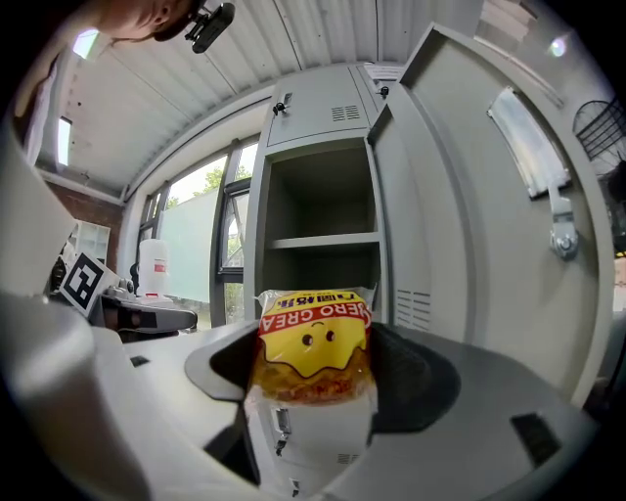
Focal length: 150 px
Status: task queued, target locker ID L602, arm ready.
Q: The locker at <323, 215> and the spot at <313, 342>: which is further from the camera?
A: The locker
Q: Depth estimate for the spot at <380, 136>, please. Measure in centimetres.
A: 23.1 centimeters
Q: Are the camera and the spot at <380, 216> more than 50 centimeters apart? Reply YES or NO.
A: NO
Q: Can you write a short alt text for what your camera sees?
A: A fisheye view of a robot gripper holding a packaged snack in front of an open locker with two visible shelf spaces.
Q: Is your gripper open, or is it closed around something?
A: Closed around a packet
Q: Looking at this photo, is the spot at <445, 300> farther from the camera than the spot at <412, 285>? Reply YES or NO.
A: NO
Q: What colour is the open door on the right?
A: The open door on the right is grey.
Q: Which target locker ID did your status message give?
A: The status message gave the target locker ID as L602.
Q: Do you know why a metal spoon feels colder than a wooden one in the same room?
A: Metal conducts heat away from the hand faster than wood does, so it feels colder even at the same temperature.
